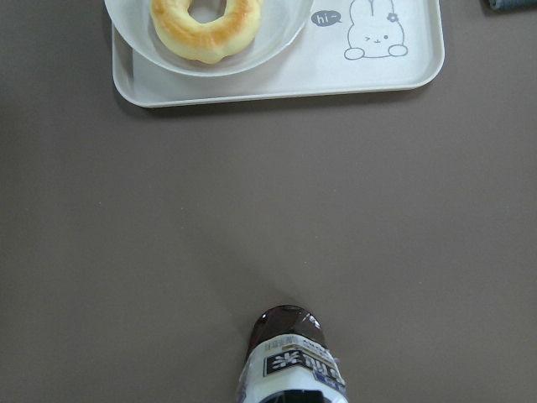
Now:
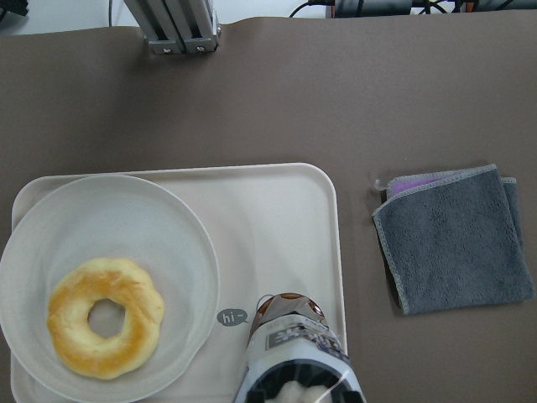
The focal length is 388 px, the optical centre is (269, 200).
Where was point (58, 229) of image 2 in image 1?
out of view
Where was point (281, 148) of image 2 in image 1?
out of view
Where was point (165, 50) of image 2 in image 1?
out of view
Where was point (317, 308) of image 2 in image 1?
out of view
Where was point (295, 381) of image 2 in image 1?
out of view
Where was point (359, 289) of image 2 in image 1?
out of view
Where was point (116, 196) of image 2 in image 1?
out of view
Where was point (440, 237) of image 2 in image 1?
out of view
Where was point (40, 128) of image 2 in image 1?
out of view
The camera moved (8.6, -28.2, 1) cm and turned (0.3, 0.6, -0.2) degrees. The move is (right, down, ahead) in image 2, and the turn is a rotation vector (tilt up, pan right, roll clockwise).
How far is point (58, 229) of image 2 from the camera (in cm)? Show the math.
Match in image 1: out of view, so can't triangulate
Depth ≈ 36.8 cm
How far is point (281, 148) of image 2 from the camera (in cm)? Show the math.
Match in image 1: out of view, so can't triangulate
Depth ≈ 38.2 cm
